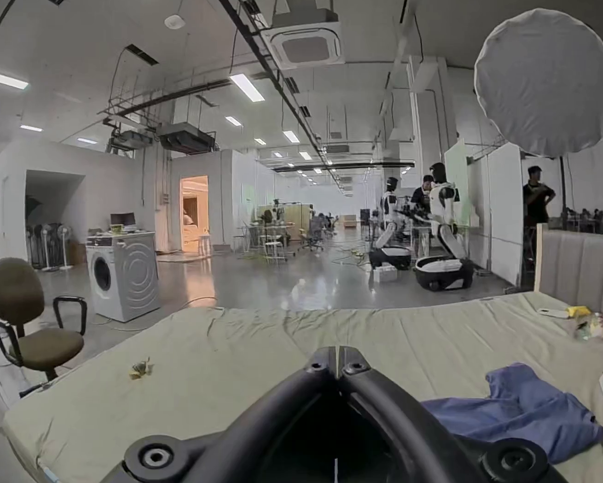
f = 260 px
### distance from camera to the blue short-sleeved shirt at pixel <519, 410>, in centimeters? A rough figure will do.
37 centimeters

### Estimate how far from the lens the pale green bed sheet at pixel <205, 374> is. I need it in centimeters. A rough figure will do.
71 centimeters

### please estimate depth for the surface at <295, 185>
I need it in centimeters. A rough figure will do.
808 centimeters

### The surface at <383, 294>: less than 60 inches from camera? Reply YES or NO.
NO

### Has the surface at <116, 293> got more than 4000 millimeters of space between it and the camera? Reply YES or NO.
NO

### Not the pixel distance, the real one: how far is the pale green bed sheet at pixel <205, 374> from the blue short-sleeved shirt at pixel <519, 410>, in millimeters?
848 millimeters

